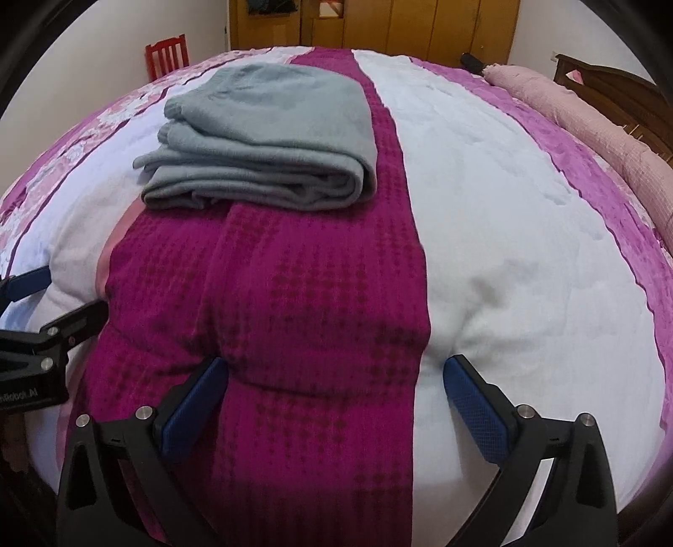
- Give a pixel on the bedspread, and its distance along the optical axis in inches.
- (526, 236), 6.2 inches
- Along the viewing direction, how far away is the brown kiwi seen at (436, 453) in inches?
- not found
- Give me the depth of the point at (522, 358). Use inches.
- roughly 4.1 inches
